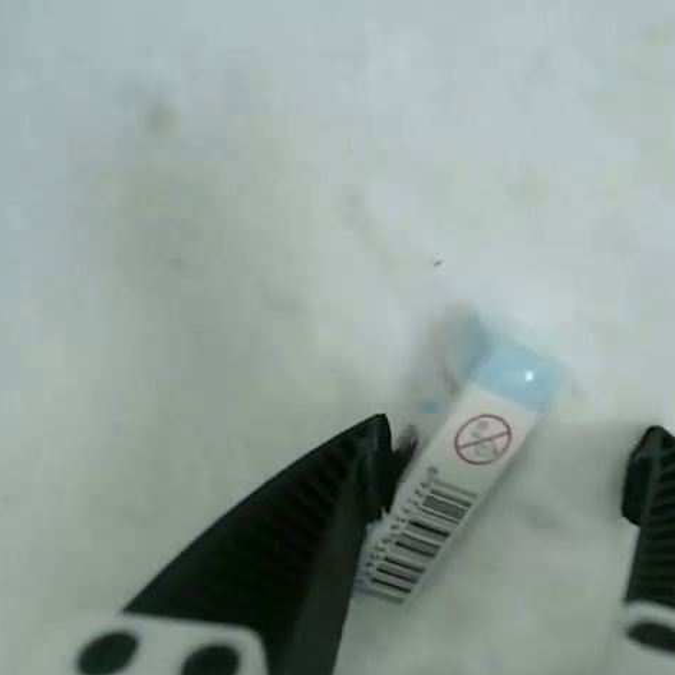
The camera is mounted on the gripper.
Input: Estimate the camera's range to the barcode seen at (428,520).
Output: 13.4 centimeters.
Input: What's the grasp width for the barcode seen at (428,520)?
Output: 1.1 centimeters.
